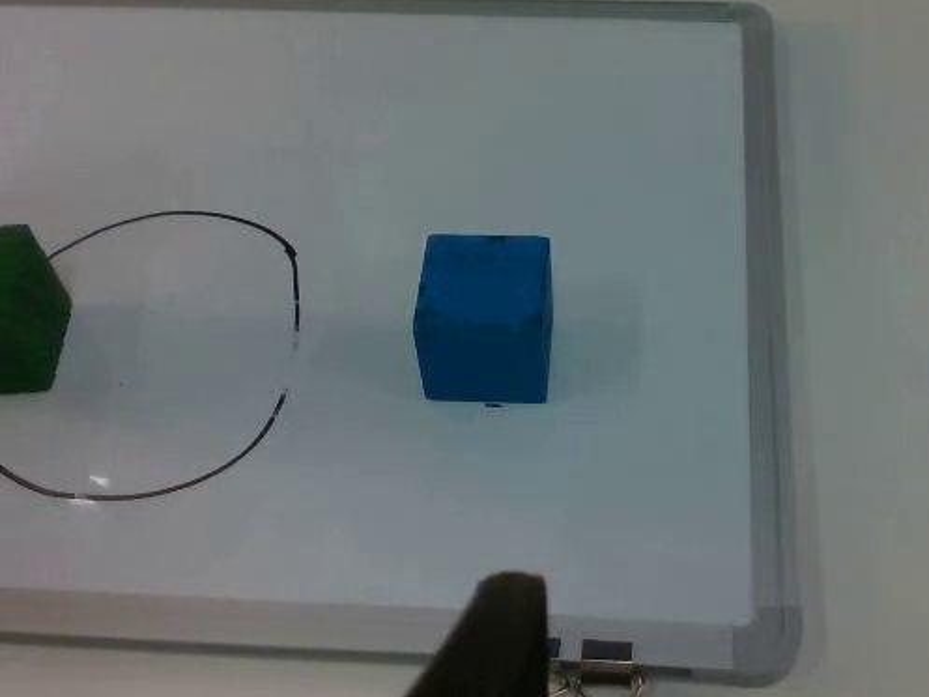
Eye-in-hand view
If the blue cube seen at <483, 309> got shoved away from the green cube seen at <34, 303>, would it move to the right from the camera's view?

Yes.

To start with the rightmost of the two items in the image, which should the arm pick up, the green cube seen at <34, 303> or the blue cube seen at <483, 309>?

The blue cube.

